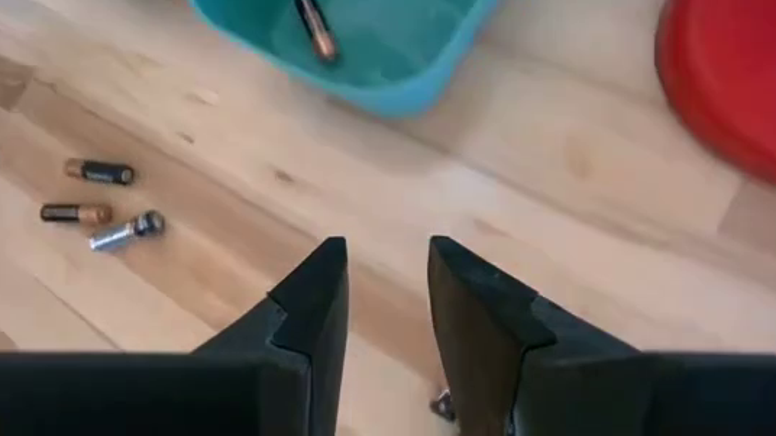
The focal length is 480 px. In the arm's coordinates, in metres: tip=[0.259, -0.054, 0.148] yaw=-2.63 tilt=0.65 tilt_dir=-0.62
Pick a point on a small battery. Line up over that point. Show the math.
Small battery: at (89, 213)
Where the gripper would land: (451, 276)
Error right in the picture ≈ -0.231 m
Error up in the picture ≈ 0.042 m
Picture right, in the arm's axes = (cos(yaw), sin(yaw)) = (cos(-2.63), sin(-2.63)) = (-0.872, -0.490)
Picture up, in the arm's axes = (-sin(yaw), cos(yaw)) = (0.490, -0.872)
Move = error right × picture right + error up × picture up = -0.231 × (-0.872, -0.490) + 0.042 × (0.490, -0.872) = (0.222, 0.077) m
Goal = tip + move = (0.259, -0.054) + (0.222, 0.077) = (0.481, 0.023) m
Distance to move = √(0.222² + 0.077²) = 0.235 m
Lined up before moving (within 0.02 m)? 0.235 ≥ 0.02, so no
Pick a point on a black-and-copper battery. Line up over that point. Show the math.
Black-and-copper battery: at (91, 170)
Where the gripper would land: (451, 276)
Error right in the picture ≈ -0.232 m
Error up in the picture ≈ 0.072 m
Picture right, in the arm's axes = (cos(yaw), sin(yaw)) = (cos(-2.63), sin(-2.63)) = (-0.872, -0.490)
Picture up, in the arm's axes = (-sin(yaw), cos(yaw)) = (0.490, -0.872)
Move = error right × picture right + error up × picture up = -0.232 × (-0.872, -0.490) + 0.072 × (0.490, -0.872) = (0.238, 0.051) m
Goal = tip + move = (0.259, -0.054) + (0.238, 0.051) = (0.497, -0.003) m
Distance to move = √(0.238² + 0.051²) = 0.243 m
Lined up before moving (within 0.02 m)? 0.243 ≥ 0.02, so no
